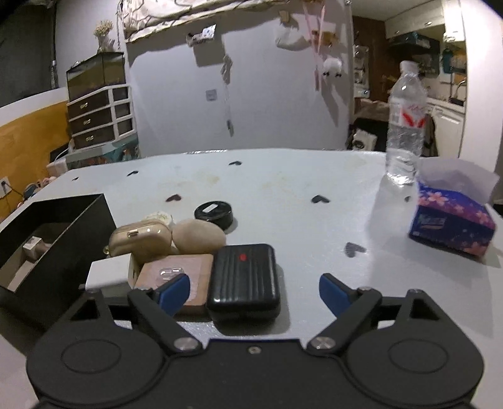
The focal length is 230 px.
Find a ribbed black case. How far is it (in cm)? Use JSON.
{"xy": [244, 280], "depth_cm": 18.5}
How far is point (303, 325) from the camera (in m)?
0.17
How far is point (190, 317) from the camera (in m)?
0.18
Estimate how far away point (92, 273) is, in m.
0.19
